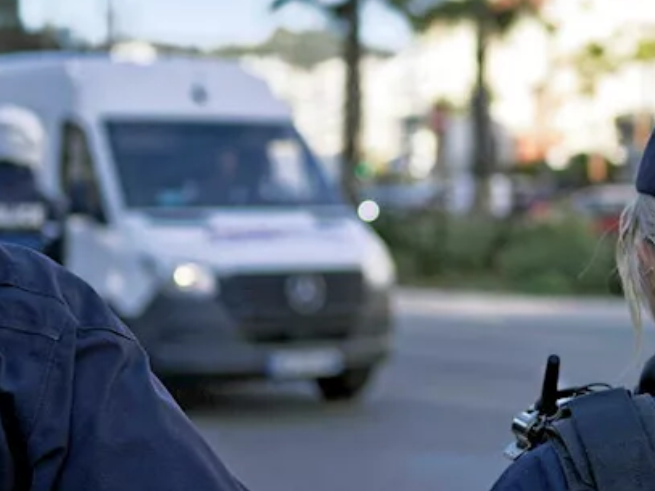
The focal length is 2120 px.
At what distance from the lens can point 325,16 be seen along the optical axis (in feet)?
135

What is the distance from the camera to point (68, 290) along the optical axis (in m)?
2.13

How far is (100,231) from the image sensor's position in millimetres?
14181

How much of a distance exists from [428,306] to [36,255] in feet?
91.3

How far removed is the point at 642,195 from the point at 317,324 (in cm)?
1147

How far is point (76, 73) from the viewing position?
595 inches

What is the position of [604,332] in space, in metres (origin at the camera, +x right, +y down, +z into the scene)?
(3.14, 0.99, 23.99)

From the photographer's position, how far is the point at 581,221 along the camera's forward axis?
130ft

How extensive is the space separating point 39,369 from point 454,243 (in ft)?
116

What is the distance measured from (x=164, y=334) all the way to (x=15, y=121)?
4.14 metres

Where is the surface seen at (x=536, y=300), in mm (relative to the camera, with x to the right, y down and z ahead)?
(3130, 820, 31689)

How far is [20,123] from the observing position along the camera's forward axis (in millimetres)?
9596

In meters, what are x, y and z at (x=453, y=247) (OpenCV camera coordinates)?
(2.20, 0.03, 37.19)

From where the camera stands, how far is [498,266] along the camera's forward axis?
36.0 meters

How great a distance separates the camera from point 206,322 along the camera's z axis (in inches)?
533

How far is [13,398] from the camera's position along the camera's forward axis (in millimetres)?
2047

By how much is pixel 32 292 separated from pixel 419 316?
83.1 ft

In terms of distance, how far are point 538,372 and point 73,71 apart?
17.6ft
